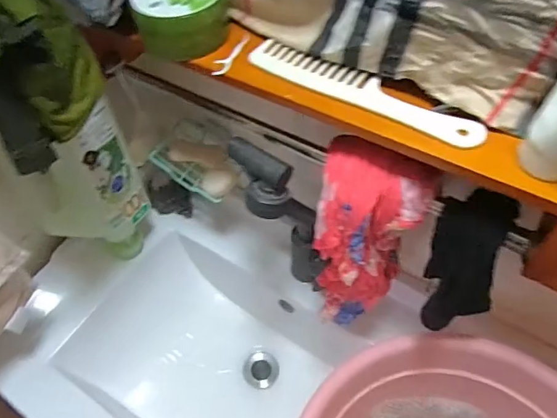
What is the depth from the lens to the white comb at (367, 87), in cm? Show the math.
Edges: (255, 49), (485, 139)
True span parallel to the image plane ≈ 23.4 cm
Apparent span = √((485 - 255)² + (139 - 49)²) = 247 px
Focal length ≈ 460 px
Depth = focal length × true span / apparent span = 460 × 23.4 / 247 = 43.6 cm
